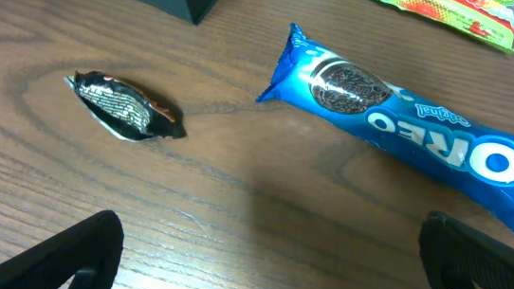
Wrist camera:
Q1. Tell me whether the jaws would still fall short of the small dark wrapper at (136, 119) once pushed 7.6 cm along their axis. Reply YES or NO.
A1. YES

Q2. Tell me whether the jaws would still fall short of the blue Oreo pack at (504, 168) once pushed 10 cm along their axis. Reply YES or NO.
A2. NO

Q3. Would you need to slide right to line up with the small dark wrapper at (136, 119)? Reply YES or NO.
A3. NO

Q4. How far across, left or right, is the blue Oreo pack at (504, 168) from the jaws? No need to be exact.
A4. right by 5 in

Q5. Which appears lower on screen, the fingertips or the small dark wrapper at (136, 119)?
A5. the fingertips

